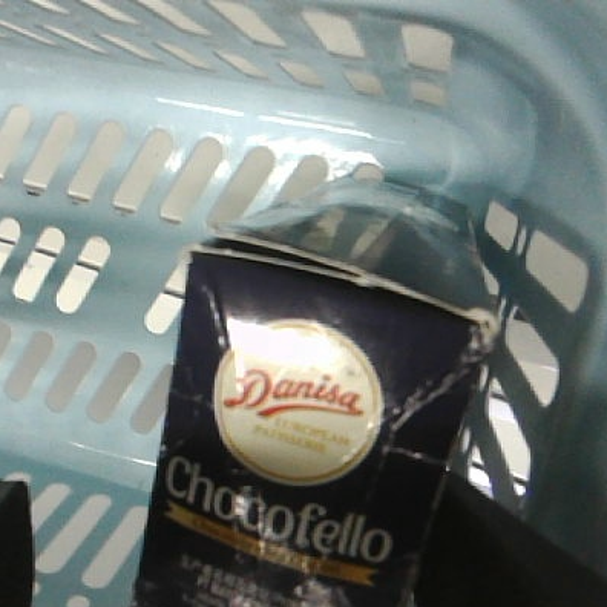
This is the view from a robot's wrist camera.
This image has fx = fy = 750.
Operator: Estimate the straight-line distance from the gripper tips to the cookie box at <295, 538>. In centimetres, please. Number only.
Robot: 2.3
